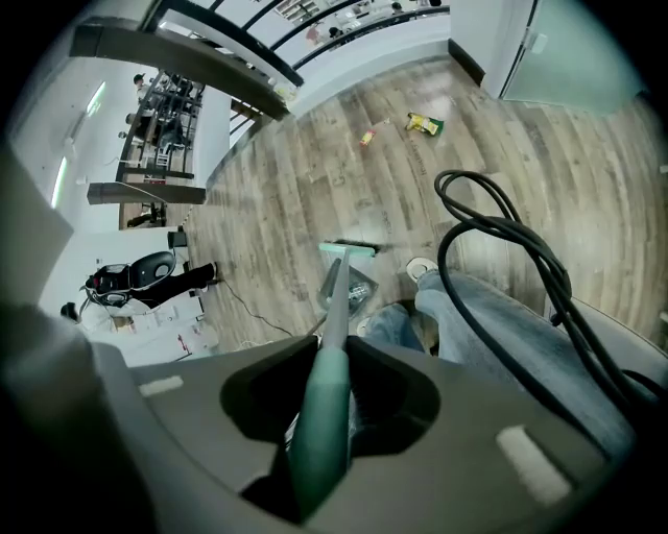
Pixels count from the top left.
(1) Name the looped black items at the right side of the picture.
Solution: Black cables
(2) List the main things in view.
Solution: Broom, dustpan, wrappers, black cables, railing, person's legs, wood-look floor
(3) Please determine how far apart the dustpan at (358,293) and the point at (411,146) are.
Solution: Approximately 30.0 inches
(4) Find the depth of the point at (313,161).
Solution: Approximately 32.3 inches
(5) How far off is the dustpan at (358,293) from whoever took this picture?
Solution: Approximately 32.1 inches
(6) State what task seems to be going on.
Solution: Litter on the floor is being swept up with a broom and dustpan.
(7) What's the distance from my viewpoint to the point at (246,280)?
Solution: Approximately 50.9 inches
